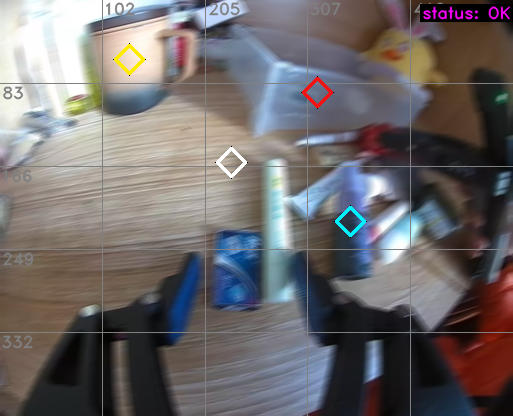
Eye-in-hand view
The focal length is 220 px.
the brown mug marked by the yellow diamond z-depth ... 0.14 metres.
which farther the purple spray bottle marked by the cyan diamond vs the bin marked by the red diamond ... The bin.
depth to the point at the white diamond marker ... 0.18 metres.
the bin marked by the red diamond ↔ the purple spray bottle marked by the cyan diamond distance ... 0.12 metres.
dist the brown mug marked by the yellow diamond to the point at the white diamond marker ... 0.14 metres.
